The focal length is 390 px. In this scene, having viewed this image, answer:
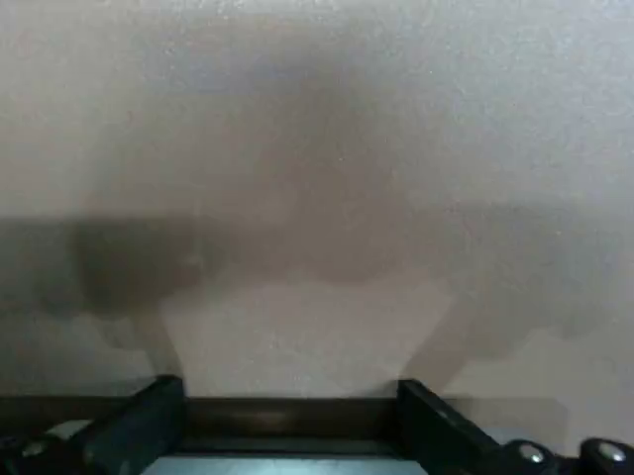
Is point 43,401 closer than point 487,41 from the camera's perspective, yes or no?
No

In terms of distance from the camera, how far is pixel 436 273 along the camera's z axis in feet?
0.389

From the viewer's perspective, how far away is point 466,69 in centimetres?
10.0

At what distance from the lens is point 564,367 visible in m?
0.127

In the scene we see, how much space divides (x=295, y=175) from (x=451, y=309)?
0.211 ft

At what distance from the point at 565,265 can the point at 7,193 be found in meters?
0.171

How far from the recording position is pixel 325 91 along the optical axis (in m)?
0.103

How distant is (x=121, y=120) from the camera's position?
108 mm

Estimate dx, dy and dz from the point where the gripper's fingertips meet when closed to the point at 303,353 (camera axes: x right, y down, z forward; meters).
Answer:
(0.003, -0.013, -0.027)

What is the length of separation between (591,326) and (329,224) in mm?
91

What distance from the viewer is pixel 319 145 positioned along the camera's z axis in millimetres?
106

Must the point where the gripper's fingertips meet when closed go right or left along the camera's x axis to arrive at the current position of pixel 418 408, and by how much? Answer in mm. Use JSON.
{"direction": "right", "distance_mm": 39}

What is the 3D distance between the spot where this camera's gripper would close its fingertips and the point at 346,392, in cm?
2.9

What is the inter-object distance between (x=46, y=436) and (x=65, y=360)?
3.6 centimetres

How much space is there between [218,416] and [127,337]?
0.136 feet

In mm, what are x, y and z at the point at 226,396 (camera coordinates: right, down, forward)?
(-32, 54, 135)

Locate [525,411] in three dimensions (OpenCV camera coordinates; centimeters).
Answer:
(7.2, 5.9, 13.3)

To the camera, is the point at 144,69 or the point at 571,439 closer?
the point at 144,69

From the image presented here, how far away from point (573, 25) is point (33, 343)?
19.0cm

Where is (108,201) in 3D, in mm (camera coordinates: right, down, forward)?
(-63, -13, 115)

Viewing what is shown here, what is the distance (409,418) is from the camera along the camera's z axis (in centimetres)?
12.6

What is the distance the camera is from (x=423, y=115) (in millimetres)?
104

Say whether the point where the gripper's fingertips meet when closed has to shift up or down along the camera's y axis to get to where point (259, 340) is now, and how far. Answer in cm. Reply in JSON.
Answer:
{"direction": "up", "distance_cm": 1.8}

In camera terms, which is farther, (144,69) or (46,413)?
(46,413)

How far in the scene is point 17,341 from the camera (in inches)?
5.18
